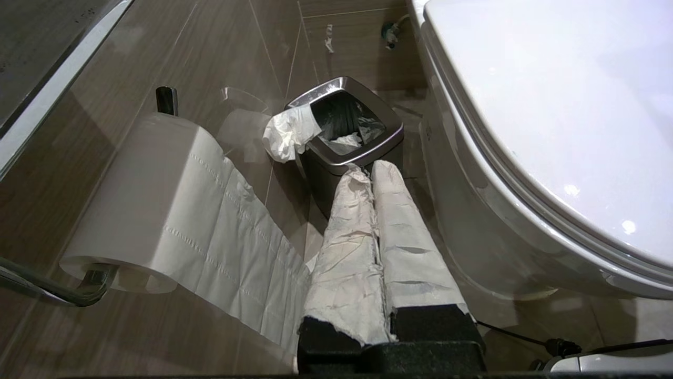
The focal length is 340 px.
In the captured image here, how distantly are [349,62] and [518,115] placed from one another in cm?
77.4

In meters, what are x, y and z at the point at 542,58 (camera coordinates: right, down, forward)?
(0.267, -0.176, 0.439)

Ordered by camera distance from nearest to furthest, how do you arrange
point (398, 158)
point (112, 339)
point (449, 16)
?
point (112, 339) < point (449, 16) < point (398, 158)

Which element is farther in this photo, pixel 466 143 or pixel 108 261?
pixel 466 143

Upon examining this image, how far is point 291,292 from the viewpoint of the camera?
0.381m

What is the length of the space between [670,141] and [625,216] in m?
0.111

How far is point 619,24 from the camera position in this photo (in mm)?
454

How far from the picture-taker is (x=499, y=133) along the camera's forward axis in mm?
385

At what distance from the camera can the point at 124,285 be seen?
0.207 meters

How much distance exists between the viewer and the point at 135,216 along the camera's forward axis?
0.186 metres

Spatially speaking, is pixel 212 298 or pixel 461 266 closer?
pixel 212 298

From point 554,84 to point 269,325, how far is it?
431mm

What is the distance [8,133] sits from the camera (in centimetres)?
9.9

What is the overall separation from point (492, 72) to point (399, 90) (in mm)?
742

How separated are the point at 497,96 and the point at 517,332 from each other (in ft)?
1.663

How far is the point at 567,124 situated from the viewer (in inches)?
14.89

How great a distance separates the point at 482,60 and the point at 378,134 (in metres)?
0.272

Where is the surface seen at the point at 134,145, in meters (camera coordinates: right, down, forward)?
(-0.127, -0.030, 0.210)

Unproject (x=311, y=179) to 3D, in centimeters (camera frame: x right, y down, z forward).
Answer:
(-5.7, -3.0, 73.3)

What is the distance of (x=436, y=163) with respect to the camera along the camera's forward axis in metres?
0.851

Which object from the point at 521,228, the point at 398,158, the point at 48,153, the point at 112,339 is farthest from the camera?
the point at 398,158

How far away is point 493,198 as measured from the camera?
1.341 ft

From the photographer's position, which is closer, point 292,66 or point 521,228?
point 521,228
